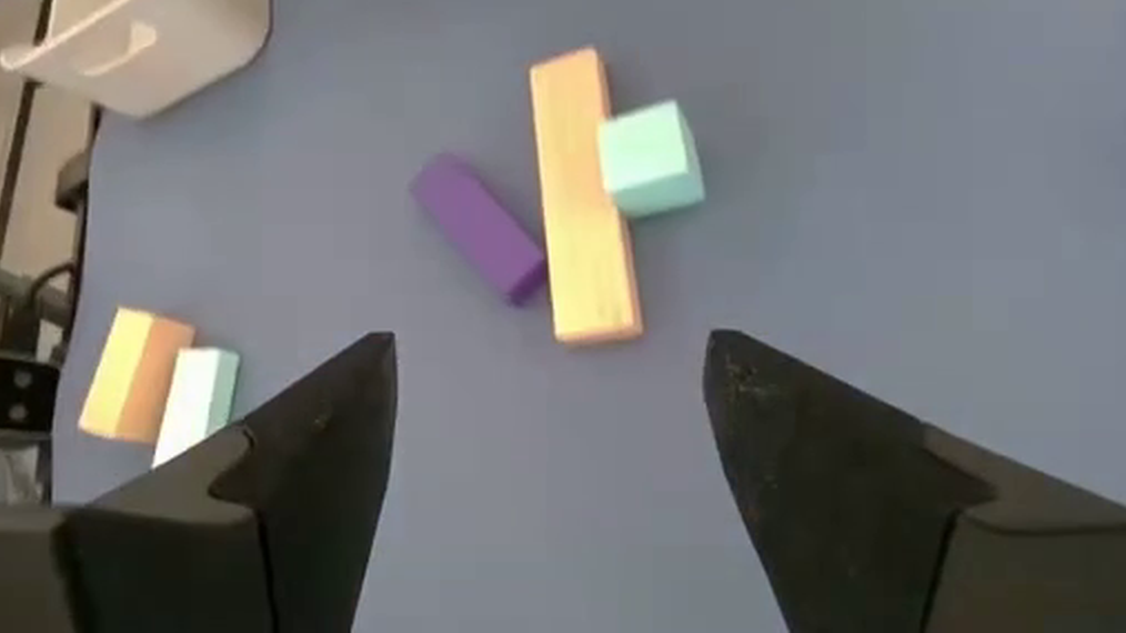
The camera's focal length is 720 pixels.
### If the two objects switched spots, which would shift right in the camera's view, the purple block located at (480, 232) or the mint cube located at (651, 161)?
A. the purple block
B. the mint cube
A

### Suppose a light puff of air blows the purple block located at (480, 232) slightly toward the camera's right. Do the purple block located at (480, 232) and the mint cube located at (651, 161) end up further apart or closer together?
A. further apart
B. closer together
B

